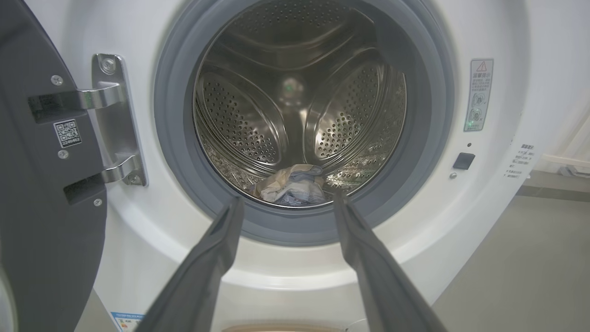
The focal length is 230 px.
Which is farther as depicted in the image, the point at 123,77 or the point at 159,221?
the point at 159,221

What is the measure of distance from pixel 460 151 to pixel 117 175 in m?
0.367

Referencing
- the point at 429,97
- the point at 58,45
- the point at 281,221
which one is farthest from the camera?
the point at 281,221

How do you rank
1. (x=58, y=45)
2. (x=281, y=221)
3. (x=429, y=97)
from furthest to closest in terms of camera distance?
(x=281, y=221), (x=429, y=97), (x=58, y=45)

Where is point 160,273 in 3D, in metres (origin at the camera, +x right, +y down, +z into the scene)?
(-0.185, 0.155, 0.298)

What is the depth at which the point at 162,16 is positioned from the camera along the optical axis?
17.0 cm

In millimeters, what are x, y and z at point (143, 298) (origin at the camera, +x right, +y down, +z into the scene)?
(-228, 207, 323)

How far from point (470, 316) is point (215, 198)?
0.667 metres

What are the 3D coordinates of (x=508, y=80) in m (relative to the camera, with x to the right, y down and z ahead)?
(0.213, -0.080, 0.213)

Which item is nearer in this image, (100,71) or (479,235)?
(100,71)

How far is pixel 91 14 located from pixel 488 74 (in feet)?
1.153

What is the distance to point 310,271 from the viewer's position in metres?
0.336

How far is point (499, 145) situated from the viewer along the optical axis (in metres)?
0.244

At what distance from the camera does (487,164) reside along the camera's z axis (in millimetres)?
258

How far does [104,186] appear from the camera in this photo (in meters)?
0.199

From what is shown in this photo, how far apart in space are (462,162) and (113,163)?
0.381 meters

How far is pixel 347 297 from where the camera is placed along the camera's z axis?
0.347m

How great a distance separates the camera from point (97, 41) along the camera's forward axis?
0.563 feet

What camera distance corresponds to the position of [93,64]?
177mm

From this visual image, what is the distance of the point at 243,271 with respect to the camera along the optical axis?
324 mm

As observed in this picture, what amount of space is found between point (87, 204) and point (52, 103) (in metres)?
0.089

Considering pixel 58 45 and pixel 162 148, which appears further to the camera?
pixel 162 148

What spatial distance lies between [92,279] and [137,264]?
7.5 cm
